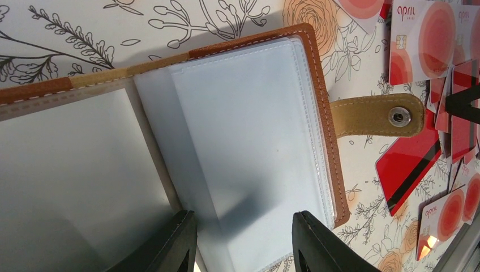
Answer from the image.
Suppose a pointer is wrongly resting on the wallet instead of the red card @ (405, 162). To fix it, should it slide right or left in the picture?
right

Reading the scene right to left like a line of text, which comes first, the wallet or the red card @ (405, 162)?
the red card

